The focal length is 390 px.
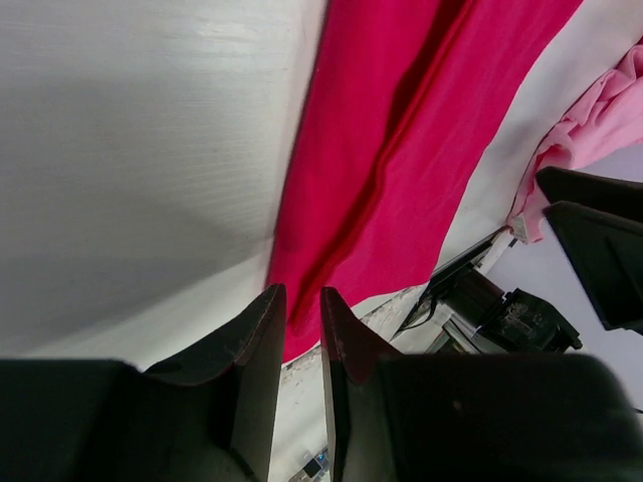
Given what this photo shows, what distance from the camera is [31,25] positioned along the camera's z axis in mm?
64

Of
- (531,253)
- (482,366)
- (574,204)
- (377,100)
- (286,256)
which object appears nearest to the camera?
(482,366)

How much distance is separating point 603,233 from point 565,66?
149 millimetres

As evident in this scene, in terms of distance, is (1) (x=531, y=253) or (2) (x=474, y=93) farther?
(1) (x=531, y=253)

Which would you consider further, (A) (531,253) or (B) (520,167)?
(A) (531,253)

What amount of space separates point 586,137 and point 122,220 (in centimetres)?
47.3

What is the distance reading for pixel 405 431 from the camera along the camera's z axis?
30mm

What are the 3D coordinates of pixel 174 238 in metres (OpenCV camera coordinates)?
(-0.043, -0.003, 0.119)

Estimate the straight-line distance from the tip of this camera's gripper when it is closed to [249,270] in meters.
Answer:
0.03

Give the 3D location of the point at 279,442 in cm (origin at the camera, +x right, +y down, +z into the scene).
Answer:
(-4.2, 21.6, 43.2)

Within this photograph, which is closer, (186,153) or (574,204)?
(186,153)

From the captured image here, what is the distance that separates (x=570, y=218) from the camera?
22.2 cm

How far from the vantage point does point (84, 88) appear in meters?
0.07

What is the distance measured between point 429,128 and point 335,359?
0.12 m

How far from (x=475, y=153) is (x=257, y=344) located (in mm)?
199

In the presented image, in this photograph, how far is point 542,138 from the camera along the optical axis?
0.39 meters

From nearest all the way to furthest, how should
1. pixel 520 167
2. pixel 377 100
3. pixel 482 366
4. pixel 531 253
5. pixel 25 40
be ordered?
pixel 482 366 < pixel 25 40 < pixel 377 100 < pixel 520 167 < pixel 531 253

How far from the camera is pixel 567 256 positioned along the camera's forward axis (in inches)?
9.09

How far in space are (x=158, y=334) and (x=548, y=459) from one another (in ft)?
0.46

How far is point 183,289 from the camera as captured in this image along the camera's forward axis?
138 mm

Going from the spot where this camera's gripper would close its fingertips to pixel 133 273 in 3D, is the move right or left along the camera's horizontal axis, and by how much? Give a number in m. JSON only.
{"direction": "left", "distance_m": 0.049}

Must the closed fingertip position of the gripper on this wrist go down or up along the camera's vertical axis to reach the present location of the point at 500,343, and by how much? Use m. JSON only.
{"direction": "down", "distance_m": 0.097}

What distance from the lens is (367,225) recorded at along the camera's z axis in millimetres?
178

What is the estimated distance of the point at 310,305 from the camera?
0.19 metres

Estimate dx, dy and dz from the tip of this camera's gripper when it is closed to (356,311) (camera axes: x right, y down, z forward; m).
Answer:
(0.036, 0.034, 0.162)

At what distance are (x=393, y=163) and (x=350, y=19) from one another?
6.5 centimetres

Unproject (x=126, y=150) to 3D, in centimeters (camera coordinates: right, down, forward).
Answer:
(-4.4, -2.2, 9.0)
